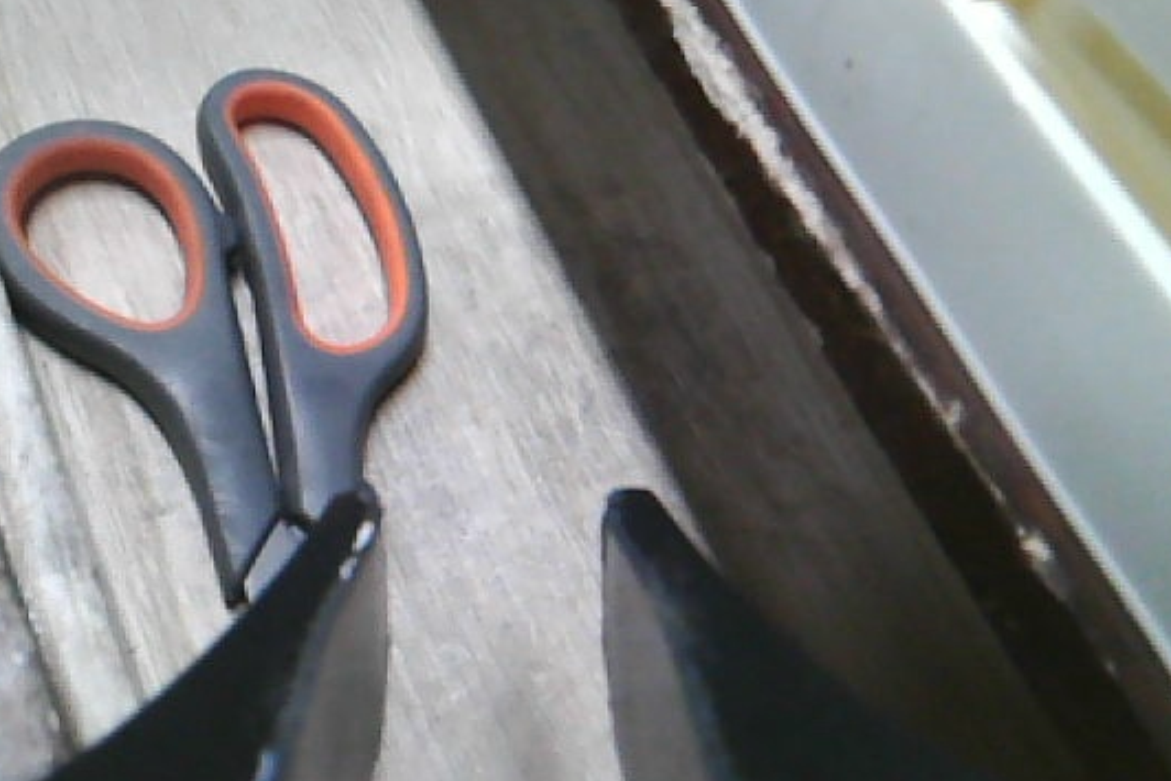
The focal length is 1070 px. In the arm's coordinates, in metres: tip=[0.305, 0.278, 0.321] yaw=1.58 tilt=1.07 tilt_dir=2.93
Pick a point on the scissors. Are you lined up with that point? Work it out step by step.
Scissors: at (219, 284)
Where the gripper would land if lowered vertically: (344, 742)
Offset right in the picture ≈ -0.031 m
Offset up in the picture ≈ 0.072 m
Picture right, in the arm's axes = (cos(yaw), sin(yaw)) = (cos(1.58), sin(1.58)) = (-0.009, 1.000)
Picture up, in the arm's axes = (-sin(yaw), cos(yaw)) = (-1.000, -0.009)
Move = offset right × picture right + offset up × picture up = -0.031 × (-0.009, 1.000) + 0.072 × (-1.000, -0.009) = (-0.072, -0.032) m
New position = tip + move = (0.305, 0.278) + (-0.072, -0.032) = (0.233, 0.246) m
Length of the move = √((-0.072)² + (-0.032)²) = 0.079 m
Lined up (within 0.02 m)? 0.079 ≥ 0.02, so no
